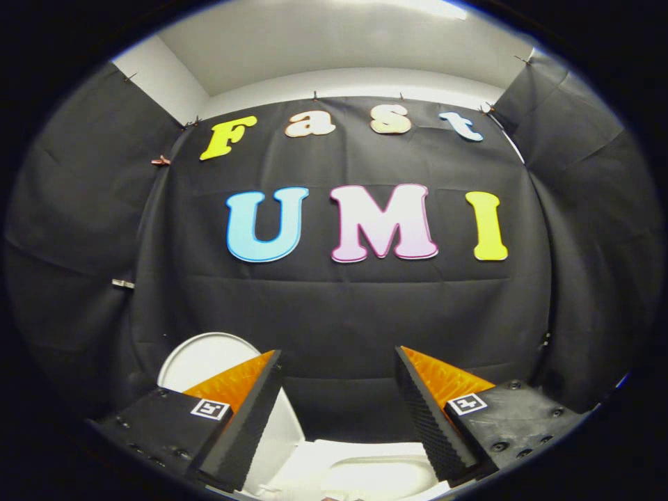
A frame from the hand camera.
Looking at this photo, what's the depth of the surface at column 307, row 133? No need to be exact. ~36 in
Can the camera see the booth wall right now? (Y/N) Y
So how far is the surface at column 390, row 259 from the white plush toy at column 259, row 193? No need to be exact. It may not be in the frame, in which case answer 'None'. None
